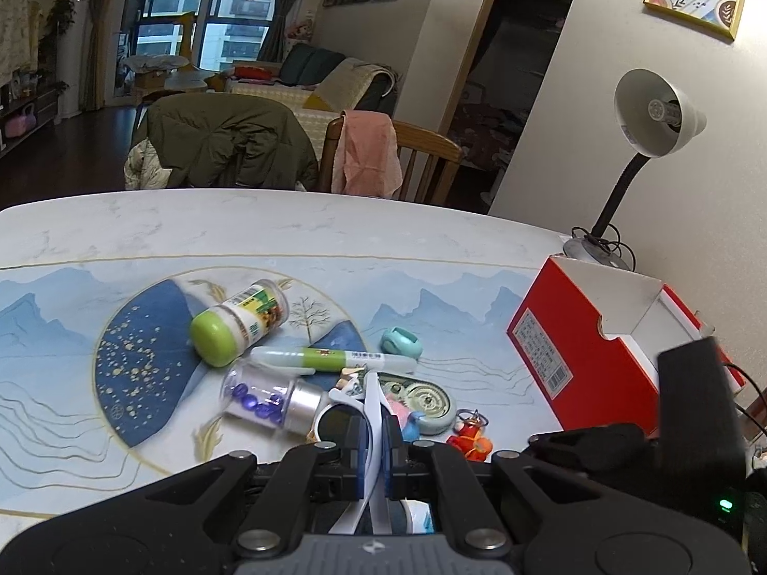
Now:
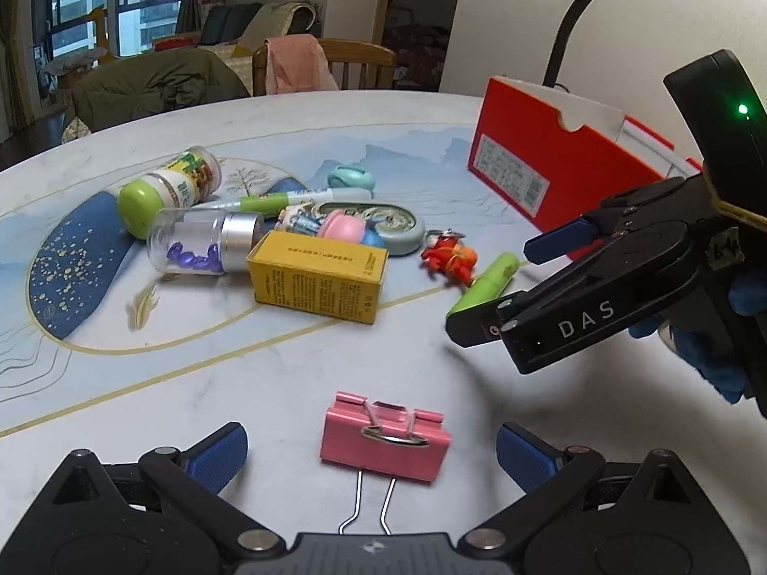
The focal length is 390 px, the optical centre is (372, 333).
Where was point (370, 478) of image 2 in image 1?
out of view
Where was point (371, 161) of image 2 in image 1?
[423, 312]
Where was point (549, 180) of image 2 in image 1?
[573, 374]
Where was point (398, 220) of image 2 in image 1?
[434, 402]
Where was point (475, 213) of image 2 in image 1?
[502, 390]
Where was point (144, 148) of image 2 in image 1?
[214, 235]
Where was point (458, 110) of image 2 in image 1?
[511, 245]
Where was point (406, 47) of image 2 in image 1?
[473, 127]
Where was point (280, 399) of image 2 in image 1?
hidden
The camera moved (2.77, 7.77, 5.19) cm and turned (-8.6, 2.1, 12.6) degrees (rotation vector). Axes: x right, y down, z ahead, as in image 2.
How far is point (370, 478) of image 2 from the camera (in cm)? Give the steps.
Same point in image 1: out of view, so can't triangulate
Depth by eye ≈ 15.8 cm
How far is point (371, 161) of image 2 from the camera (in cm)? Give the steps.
Same point in image 1: (423, 312)
Lens distortion: too large to triangulate
Depth by eye ≈ 36.2 cm
